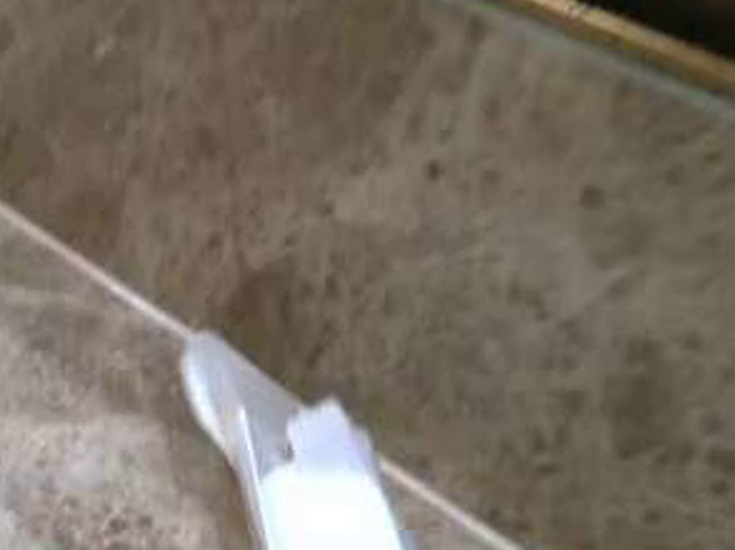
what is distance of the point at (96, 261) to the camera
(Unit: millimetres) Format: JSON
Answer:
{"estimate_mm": 330}
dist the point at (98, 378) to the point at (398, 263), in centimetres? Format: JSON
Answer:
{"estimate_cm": 11.1}
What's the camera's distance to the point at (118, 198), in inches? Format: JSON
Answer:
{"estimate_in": 12.5}
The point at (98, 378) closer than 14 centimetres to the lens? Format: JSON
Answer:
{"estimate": false}
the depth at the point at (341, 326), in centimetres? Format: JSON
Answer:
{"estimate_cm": 29.1}
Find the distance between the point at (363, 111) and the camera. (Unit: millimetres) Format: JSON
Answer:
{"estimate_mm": 270}
